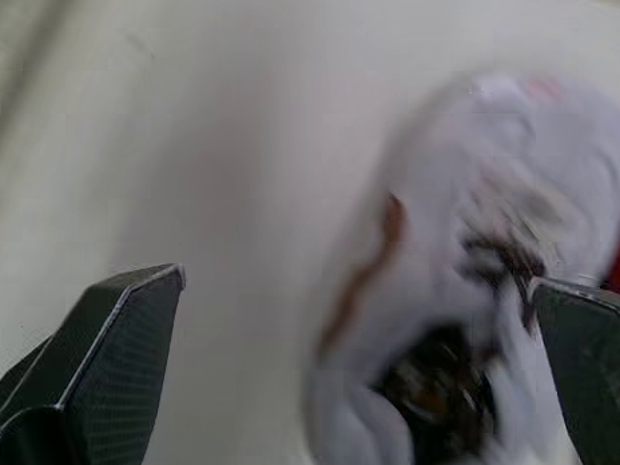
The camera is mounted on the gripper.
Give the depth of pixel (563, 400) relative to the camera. 86mm
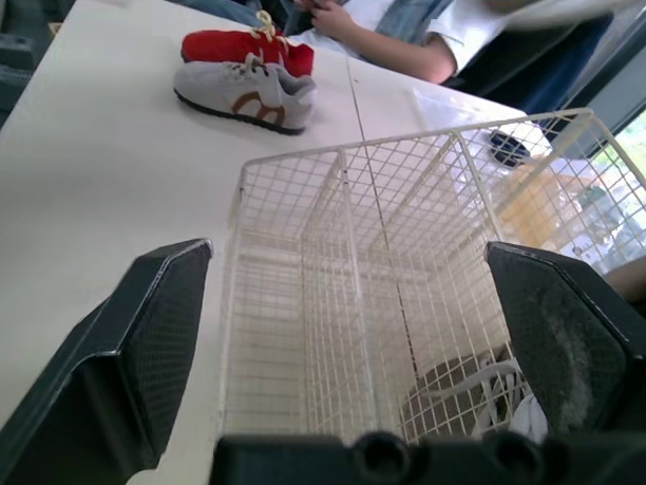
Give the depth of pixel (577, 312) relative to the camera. 67mm
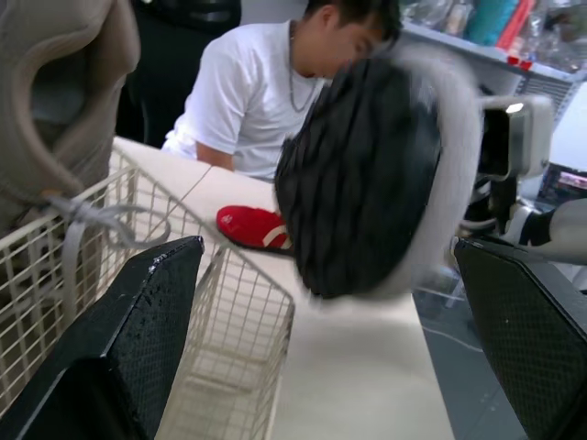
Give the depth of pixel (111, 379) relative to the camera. 56mm
